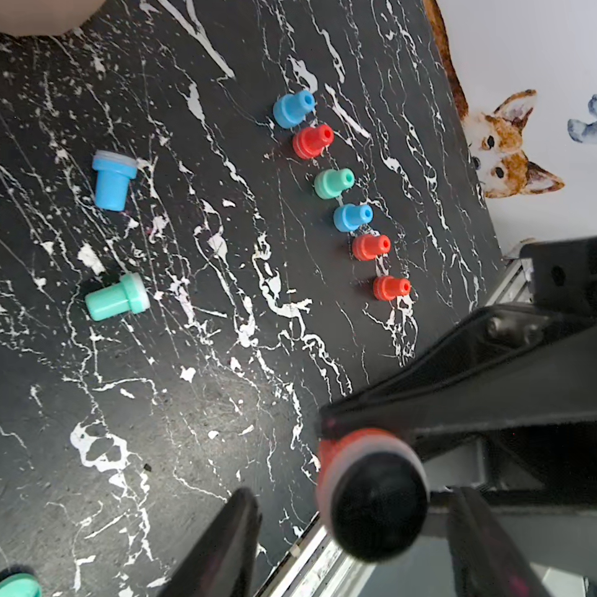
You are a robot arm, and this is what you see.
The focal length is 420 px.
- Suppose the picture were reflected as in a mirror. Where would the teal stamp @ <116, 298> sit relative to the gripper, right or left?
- Right
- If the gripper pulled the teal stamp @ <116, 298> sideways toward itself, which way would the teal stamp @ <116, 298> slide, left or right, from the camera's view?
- Right
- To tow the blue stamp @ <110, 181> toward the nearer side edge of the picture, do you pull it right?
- No
